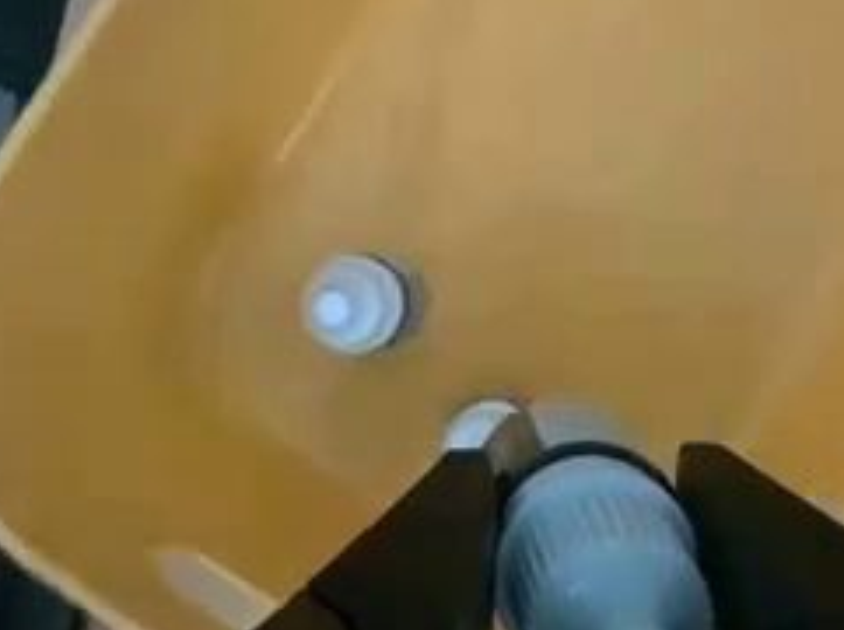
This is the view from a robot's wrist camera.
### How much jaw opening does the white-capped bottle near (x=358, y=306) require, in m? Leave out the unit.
0.019

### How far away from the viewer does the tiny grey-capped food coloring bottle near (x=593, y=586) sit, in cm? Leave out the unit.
8.3

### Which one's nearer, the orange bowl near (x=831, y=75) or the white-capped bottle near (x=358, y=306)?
white-capped bottle

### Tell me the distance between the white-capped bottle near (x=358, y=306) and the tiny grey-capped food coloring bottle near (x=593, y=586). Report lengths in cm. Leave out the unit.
12.2

